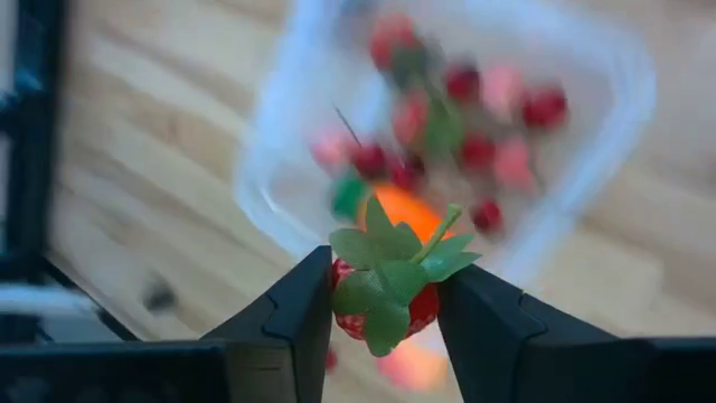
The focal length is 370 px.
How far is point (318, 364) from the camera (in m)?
0.078
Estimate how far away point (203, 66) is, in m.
0.314
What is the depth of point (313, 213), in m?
0.288
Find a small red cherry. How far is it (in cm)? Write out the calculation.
Position in the image: (545, 101)
Edges: (523, 107), (567, 107)
Size in the image = 567 - 523 = 44 px
True size ≈ 2.4 cm
Distance from the camera = focal length · true size / size in the image = 370 · 2.4 / 44 = 20.2 cm
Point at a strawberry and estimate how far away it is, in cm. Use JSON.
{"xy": [426, 303], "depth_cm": 9.1}
